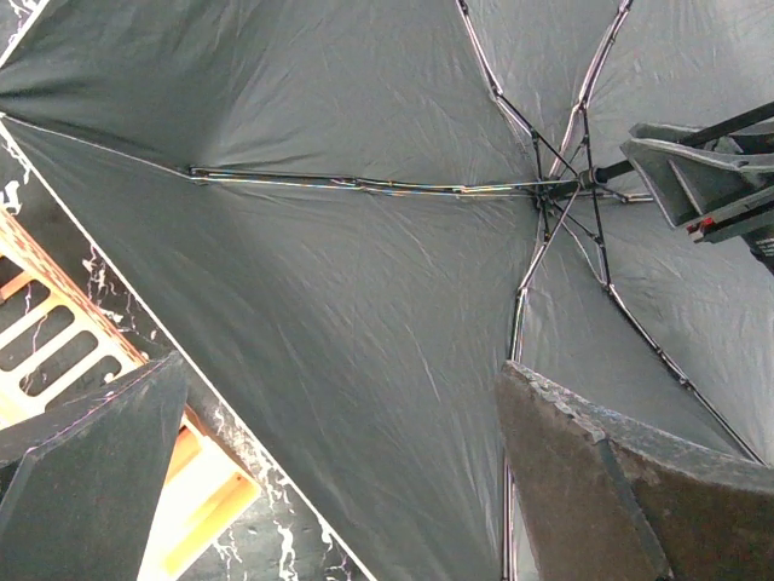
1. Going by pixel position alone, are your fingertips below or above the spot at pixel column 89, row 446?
above
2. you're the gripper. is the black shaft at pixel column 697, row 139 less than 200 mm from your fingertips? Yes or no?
no
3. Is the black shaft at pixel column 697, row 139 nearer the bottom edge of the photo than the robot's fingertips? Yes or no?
no
